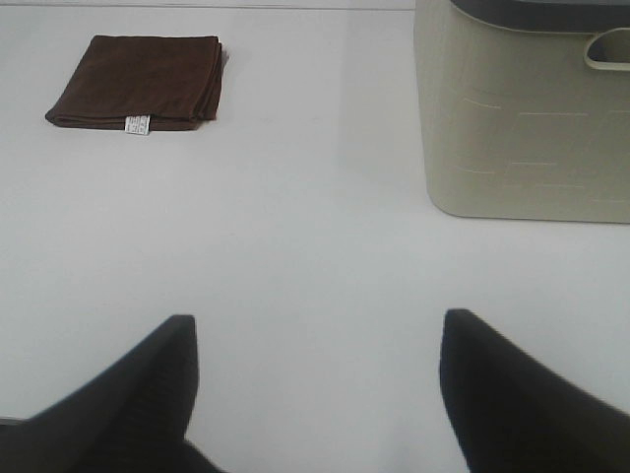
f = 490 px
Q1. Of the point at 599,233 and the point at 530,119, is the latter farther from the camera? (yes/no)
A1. No.

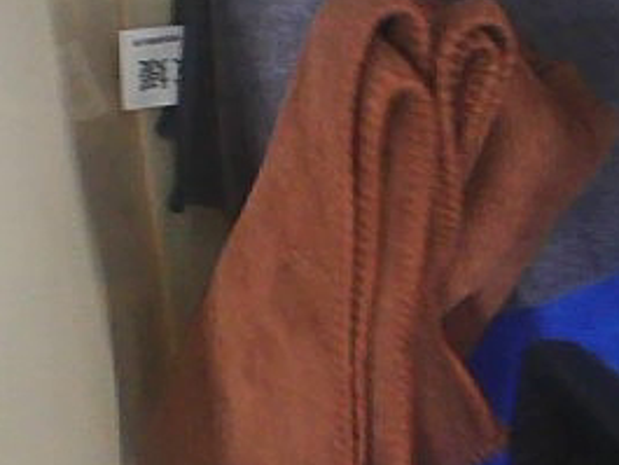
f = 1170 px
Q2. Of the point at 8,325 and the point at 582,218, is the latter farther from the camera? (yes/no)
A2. Yes.

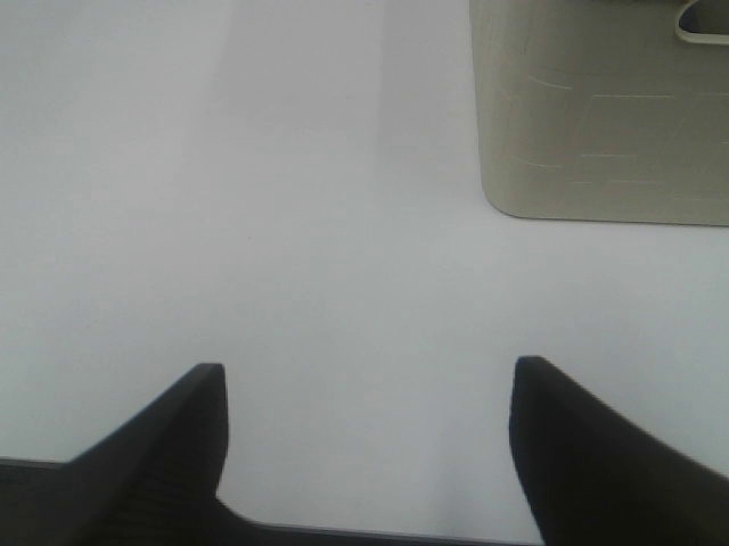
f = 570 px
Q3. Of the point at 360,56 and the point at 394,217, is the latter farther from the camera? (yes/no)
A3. No.

